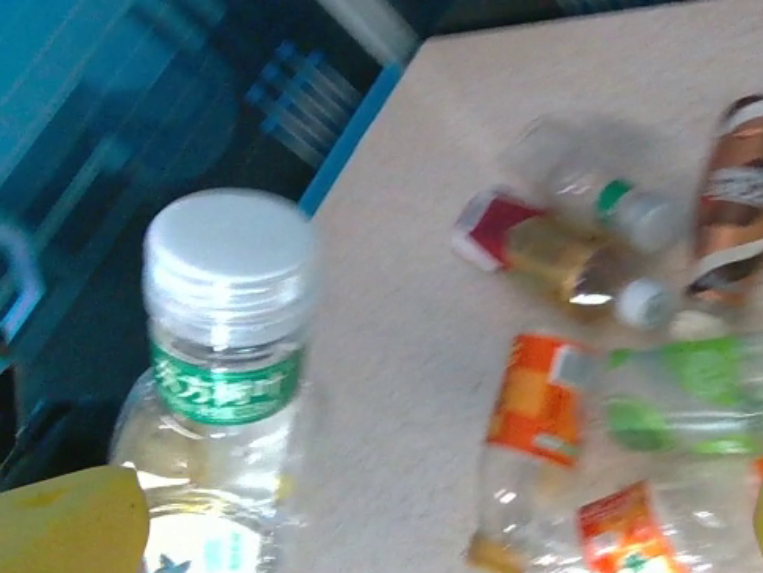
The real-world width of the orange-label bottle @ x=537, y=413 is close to 0.05 meters.
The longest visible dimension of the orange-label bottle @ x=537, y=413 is 0.07 meters.
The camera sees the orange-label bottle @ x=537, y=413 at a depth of 0.38 meters.
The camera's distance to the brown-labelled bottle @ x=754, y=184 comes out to 0.37 meters.
